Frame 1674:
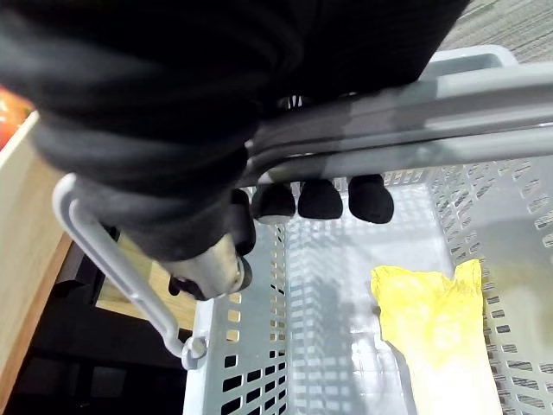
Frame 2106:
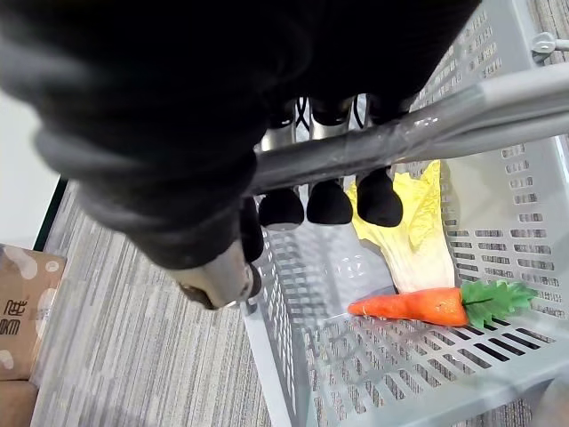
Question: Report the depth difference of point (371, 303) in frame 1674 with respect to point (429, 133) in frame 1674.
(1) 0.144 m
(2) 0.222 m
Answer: (2) 0.222 m

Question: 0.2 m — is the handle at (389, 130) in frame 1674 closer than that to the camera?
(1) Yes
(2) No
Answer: (1) Yes

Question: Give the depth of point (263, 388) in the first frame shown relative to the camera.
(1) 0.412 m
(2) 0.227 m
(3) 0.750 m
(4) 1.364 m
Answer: (2) 0.227 m

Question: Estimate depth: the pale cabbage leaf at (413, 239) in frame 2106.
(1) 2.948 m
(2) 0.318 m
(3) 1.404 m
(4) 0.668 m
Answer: (2) 0.318 m

